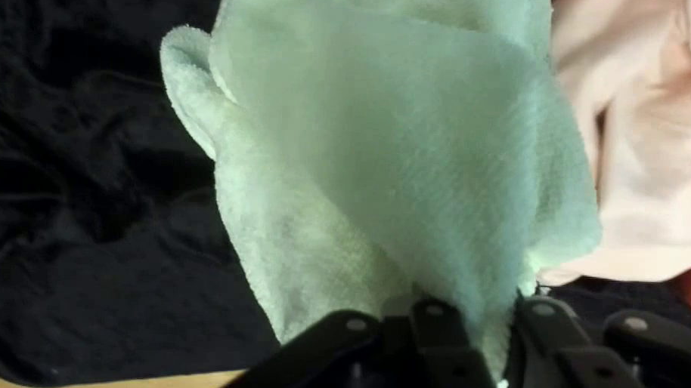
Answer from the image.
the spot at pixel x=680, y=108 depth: 294 mm
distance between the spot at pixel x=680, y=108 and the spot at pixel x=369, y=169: 235 mm
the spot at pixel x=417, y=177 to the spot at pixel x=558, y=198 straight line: 41 mm
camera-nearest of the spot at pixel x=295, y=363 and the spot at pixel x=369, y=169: the spot at pixel x=295, y=363
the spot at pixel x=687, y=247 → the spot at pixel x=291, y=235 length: 253 mm
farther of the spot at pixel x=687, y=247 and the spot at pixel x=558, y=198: the spot at pixel x=687, y=247
